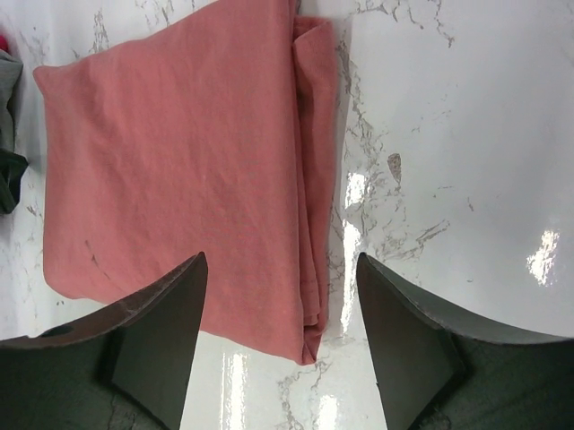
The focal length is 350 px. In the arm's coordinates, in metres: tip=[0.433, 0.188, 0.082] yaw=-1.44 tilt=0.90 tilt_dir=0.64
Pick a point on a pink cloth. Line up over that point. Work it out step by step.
Pink cloth: pixel (190, 132)
Spot straight below the gripper: (341, 239)
Offset right in the picture ≈ -0.089 m
Offset up in the picture ≈ 0.065 m
Picture right, in the arm's axes = (cos(yaw), sin(yaw)) = (cos(-1.44), sin(-1.44)) = (0.130, -0.991)
Picture up, in the arm's axes = (-sin(yaw), cos(yaw)) = (0.991, 0.130)
Move = offset right × picture right + offset up × picture up = -0.089 × (0.130, -0.991) + 0.065 × (0.991, 0.130) = (0.053, 0.097) m
Target = tip + move = (0.433, 0.188) + (0.053, 0.097) = (0.486, 0.285) m
Distance to move = √(0.053² + 0.097²) = 0.111 m
Lined up before the move (within 0.02 m)? 0.111 ≥ 0.02, so no
